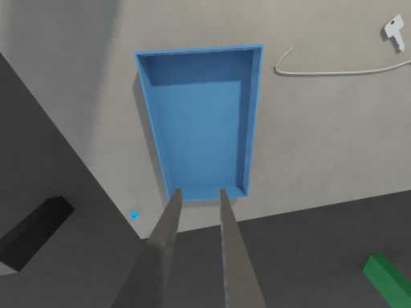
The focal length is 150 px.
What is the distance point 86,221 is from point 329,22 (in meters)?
1.893

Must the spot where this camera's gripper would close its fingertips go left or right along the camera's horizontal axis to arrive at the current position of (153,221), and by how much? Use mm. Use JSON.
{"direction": "left", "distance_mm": 121}

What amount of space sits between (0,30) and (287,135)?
1.383ft

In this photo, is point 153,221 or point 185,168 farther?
point 153,221

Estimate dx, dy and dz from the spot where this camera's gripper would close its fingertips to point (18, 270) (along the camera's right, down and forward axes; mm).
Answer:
(-1102, 653, 764)

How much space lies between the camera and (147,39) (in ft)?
0.655

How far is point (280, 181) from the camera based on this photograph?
32.0 cm

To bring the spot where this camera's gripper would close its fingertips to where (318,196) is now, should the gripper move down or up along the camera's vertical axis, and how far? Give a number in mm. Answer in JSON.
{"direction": "down", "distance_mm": 56}

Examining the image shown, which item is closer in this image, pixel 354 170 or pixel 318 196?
pixel 354 170

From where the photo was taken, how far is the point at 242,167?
0.297 metres

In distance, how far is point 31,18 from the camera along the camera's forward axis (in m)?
0.187

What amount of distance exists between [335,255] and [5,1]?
8.962 feet

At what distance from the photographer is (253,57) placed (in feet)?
0.685

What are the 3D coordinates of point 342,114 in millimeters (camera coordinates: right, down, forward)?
(227, -64, 255)

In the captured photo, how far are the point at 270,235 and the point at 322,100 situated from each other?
1.690 meters

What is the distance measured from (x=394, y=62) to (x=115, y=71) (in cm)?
39.7

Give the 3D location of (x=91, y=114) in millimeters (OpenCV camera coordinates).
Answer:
(-181, -62, 245)

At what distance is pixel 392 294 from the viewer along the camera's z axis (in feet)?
5.363

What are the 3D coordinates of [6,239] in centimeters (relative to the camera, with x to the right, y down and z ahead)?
(-122.1, 52.3, 94.7)

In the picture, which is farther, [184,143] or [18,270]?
[18,270]

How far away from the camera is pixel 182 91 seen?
0.749 ft

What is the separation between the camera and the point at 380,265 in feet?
5.583

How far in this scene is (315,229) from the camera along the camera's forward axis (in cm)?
155.2

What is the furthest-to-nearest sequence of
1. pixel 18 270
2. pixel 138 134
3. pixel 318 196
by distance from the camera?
pixel 18 270 > pixel 318 196 > pixel 138 134

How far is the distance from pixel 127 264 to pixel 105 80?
2202mm

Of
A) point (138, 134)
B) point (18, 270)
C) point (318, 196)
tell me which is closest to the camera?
point (138, 134)

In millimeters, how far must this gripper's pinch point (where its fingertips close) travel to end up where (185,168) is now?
146
